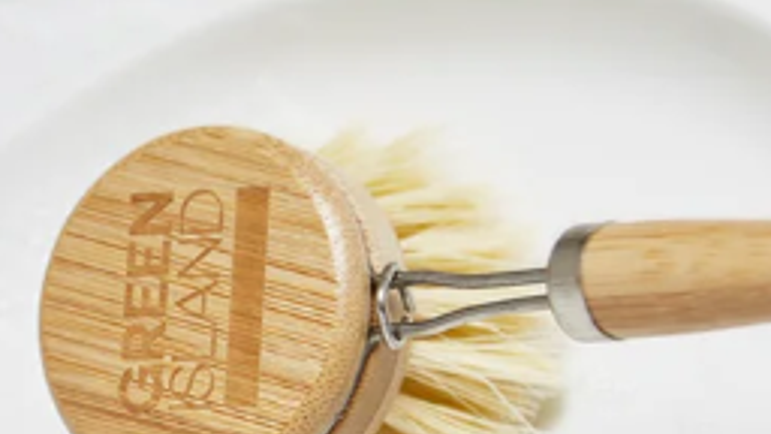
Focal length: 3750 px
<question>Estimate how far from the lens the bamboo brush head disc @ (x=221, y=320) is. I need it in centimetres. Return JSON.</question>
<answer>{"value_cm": 48.5}</answer>
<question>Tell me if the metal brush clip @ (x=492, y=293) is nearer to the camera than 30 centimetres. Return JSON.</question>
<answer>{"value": false}</answer>
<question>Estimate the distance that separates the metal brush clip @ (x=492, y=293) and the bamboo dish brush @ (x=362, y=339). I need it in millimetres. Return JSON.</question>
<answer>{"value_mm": 26}</answer>
